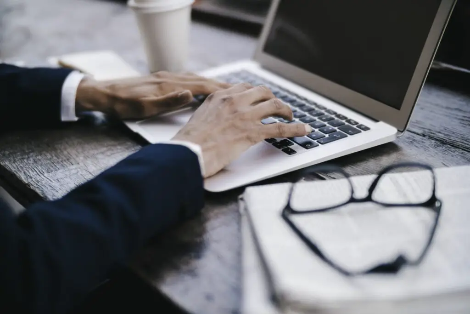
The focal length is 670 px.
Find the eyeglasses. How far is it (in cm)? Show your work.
Pixel: (376, 195)
Edges: (284, 220), (436, 197)
Span in pixels = sqrt((436 - 284)**2 + (220 - 197)**2) = 154 px
Physical span ~ 14.9 cm
Distance from the camera = focal length * physical span / span in pixels = 670 * 14.9 / 154 = 64.8 cm
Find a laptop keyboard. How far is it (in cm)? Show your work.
Pixel: (302, 114)
Edges: (221, 76), (353, 135)
Span in pixels = sqrt((353 - 221)**2 + (135 - 76)**2) = 145 px
Physical span ~ 17.5 cm
Distance from the camera = focal length * physical span / span in pixels = 670 * 17.5 / 145 = 80.9 cm
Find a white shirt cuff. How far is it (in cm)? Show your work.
Pixel: (70, 96)
Edges: (65, 121), (74, 71)
Span in pixels = sqrt((74 - 65)**2 + (121 - 71)**2) = 51 px
Physical span ~ 6.6 cm
Distance from the camera = focal length * physical span / span in pixels = 670 * 6.6 / 51 = 86.7 cm
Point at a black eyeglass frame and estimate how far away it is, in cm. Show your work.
Pixel: (369, 197)
Edges: (282, 217), (438, 217)
Span in pixels = 438 - 282 = 156 px
Physical span ~ 14.1 cm
Distance from the camera = focal length * physical span / span in pixels = 670 * 14.1 / 156 = 60.6 cm
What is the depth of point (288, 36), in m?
0.95
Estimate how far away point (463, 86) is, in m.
0.93
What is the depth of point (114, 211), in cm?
62.7
